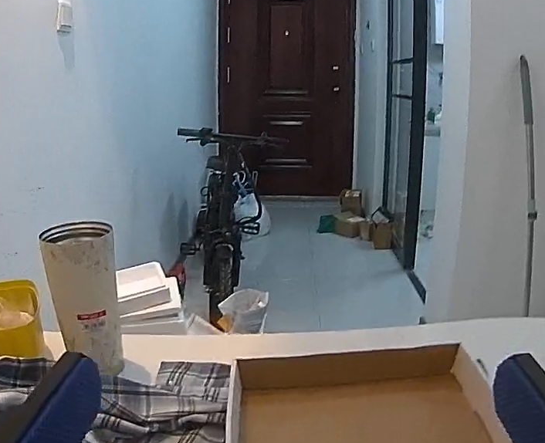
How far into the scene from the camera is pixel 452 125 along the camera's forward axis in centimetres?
160.9

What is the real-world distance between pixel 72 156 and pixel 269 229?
6.998ft

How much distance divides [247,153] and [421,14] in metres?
2.25

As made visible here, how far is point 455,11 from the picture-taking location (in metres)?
1.51

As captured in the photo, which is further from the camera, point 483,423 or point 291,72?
point 291,72

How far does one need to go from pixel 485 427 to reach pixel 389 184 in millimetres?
2897

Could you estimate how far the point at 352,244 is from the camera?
316.5cm

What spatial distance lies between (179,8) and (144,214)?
4.249 feet

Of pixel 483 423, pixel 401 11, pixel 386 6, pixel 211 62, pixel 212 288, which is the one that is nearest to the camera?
pixel 483 423

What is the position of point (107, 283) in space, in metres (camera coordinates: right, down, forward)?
(-0.174, 0.065, 0.477)

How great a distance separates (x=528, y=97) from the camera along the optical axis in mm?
1395

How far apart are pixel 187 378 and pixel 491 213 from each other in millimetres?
1366

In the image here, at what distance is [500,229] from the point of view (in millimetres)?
1554

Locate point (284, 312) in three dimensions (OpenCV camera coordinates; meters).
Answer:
(0.056, 0.439, 2.274)

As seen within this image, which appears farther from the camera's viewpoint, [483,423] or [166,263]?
[166,263]

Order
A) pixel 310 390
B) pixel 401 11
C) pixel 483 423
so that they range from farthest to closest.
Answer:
pixel 401 11 → pixel 310 390 → pixel 483 423

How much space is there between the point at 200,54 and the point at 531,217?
8.424 feet

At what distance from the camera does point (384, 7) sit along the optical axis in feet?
9.92

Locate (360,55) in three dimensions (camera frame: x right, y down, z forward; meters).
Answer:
(0.737, -1.407, 3.794)

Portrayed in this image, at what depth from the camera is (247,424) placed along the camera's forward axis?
415 millimetres

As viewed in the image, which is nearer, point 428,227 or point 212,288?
point 212,288

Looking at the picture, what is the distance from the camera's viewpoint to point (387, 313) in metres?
2.23

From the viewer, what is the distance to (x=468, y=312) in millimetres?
1651
